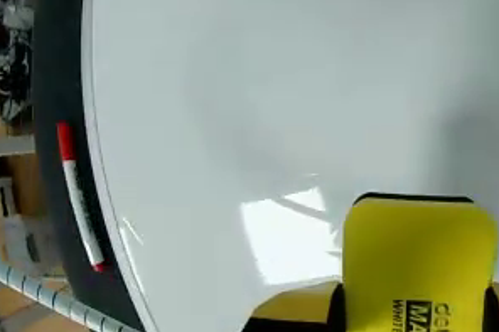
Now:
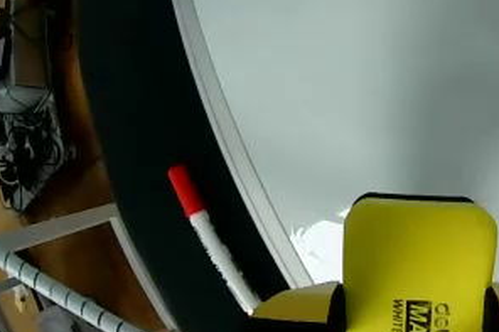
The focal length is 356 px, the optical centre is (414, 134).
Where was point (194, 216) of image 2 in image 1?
[66, 163]
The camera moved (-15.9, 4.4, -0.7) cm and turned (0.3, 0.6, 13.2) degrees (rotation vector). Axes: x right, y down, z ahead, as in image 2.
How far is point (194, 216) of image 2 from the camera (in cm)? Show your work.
In image 1: (66, 163)
Lens distortion: too large to triangulate
Depth ≈ 21.2 cm
